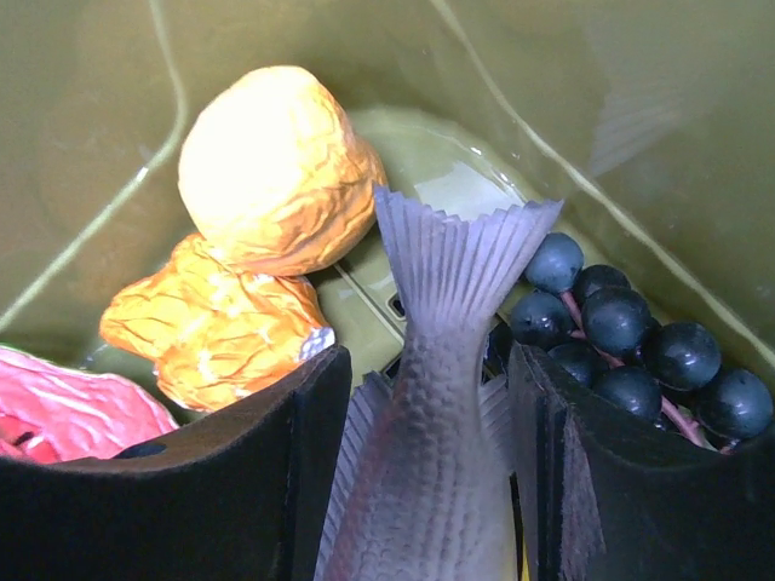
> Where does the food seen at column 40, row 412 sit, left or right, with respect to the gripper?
Looks like left.
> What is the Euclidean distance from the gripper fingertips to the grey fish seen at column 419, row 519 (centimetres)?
4.4 centimetres, roughly.
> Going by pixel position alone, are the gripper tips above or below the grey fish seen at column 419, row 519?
In the photo, the gripper tips are above the grey fish seen at column 419, row 519.
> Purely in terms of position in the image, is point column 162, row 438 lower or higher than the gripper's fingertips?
In the image, point column 162, row 438 appears lower than the gripper's fingertips.
